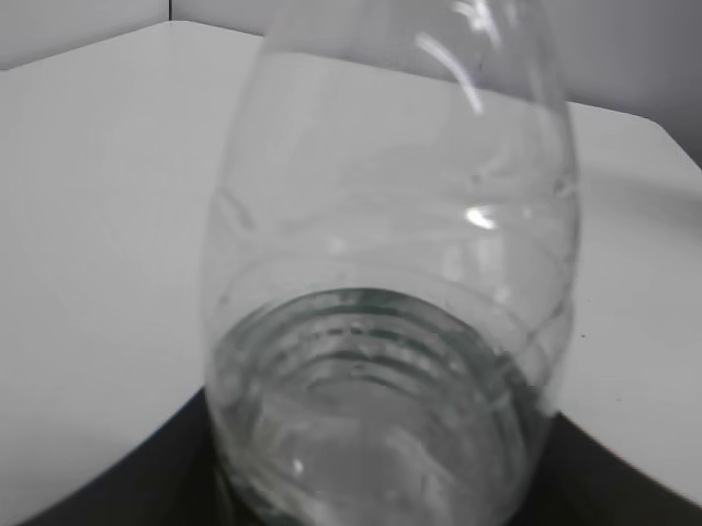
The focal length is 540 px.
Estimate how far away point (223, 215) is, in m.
0.311
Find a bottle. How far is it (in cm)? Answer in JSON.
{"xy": [391, 246], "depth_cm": 31.2}
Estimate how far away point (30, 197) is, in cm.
28.3
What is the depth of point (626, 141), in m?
0.529
